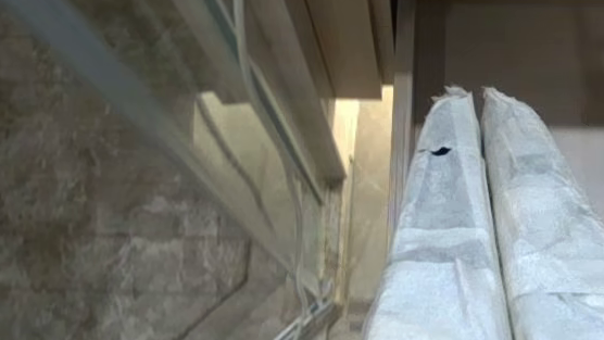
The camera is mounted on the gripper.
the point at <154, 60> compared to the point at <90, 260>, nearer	point at <154, 60>
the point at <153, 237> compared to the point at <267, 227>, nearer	point at <267, 227>
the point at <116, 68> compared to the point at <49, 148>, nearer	point at <116, 68>
